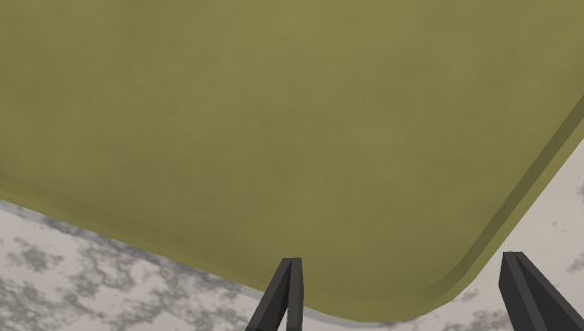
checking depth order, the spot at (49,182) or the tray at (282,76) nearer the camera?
tray at (282,76)
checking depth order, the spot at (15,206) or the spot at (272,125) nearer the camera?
spot at (272,125)
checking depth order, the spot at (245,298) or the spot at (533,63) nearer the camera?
spot at (533,63)
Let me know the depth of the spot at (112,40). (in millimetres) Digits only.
237
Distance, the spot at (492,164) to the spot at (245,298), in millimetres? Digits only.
146
